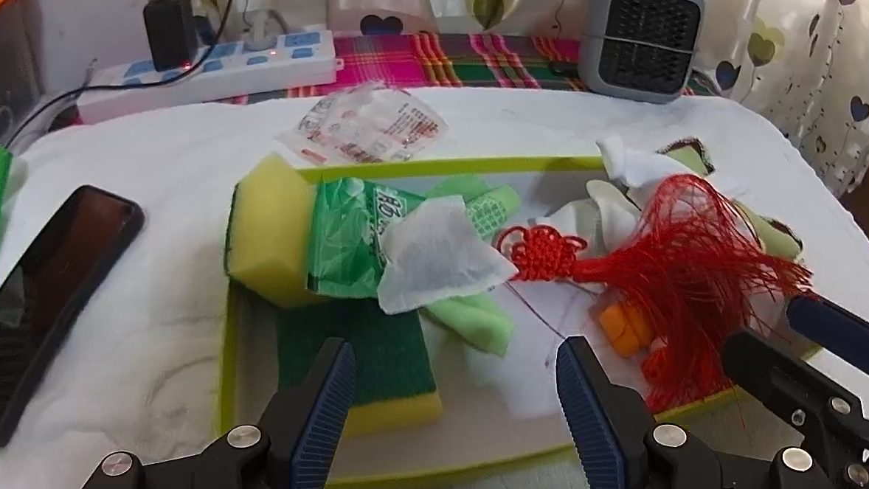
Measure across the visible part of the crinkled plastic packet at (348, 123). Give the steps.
Actual size ≈ 10.2 cm
Edge pixels: (293, 126), (444, 120)
Size in pixels = √((444 − 293)² + (126 − 120)²) = 151 px
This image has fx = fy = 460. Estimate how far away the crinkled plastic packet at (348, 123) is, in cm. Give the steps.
Depth = focal length × actual size / size in pixels = 460 × 10.2 / 151 = 31.1 cm
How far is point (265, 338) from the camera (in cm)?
17.1
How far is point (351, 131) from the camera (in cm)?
28.6
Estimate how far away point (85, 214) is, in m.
0.203
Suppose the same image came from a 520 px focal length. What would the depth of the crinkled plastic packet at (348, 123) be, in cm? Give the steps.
Depth = focal length × actual size / size in pixels = 520 × 10.2 / 151 = 35.1 cm
